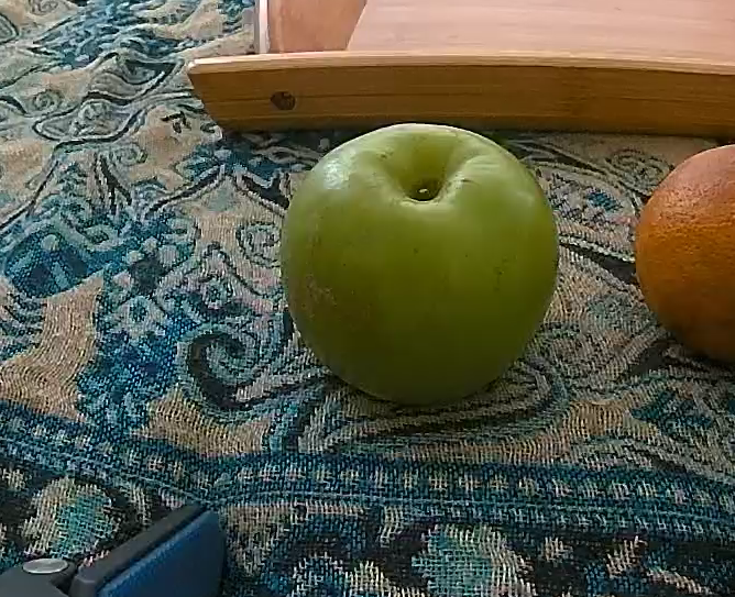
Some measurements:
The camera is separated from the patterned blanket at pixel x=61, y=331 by 0.192 meters.
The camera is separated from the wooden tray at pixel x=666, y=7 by 0.320 meters.
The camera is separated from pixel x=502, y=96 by 0.245 meters.
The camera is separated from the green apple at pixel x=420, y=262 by 0.143 meters.
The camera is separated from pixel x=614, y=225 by 0.209 meters.
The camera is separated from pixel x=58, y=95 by 0.319 meters.
